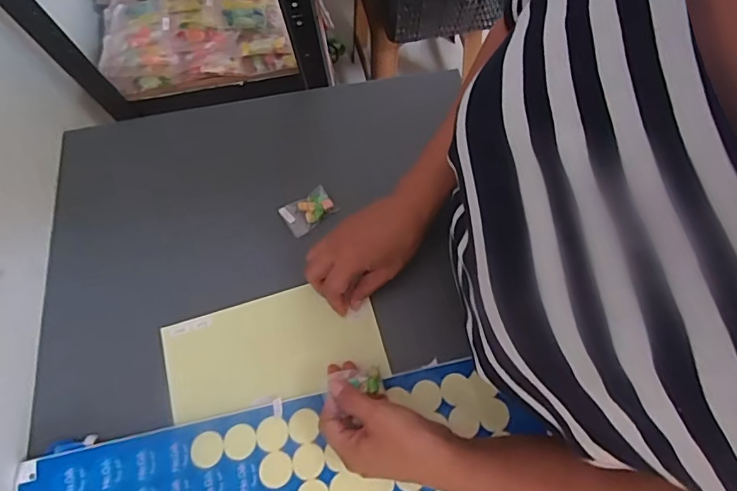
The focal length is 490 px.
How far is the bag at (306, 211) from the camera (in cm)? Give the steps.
Edges: (286, 225), (330, 197)
True size ≈ 5.7 cm
Size in the image = √((330 − 286)² + (225 − 197)²) = 52 px
Depth = focal length × true size / size in the image = 490 × 5.7 / 52 = 53.7 cm
